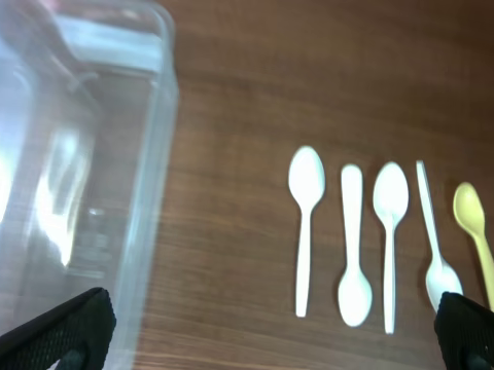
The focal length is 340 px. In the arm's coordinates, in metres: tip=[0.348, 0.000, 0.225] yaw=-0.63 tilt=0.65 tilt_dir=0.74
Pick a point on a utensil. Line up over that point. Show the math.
Utensil: pixel (390, 191)
Going straight down, the gripper lands at: (238, 269)
Gap right in the picture: about 0.150 m
Gap up in the picture: about 0.077 m
Picture right, in the arm's axes = (cos(yaw), sin(yaw)) = (cos(-0.63), sin(-0.63)) = (0.808, -0.589)
Picture up, in the arm's axes = (-sin(yaw), cos(yaw)) = (0.589, 0.808)
Move = gap right * picture right + gap up * picture up = 0.150 * (0.808, -0.589) + 0.077 * (0.589, 0.808) = (0.167, -0.026) m
Goal = tip + move = (0.348, 0.000) + (0.167, -0.026) = (0.515, -0.026) m
Length of the move = sqrt(0.167^2 + (-0.026)^2) = 0.169 m
Lined up before the move (within 0.02 m)? 0.169 >= 0.02, so no
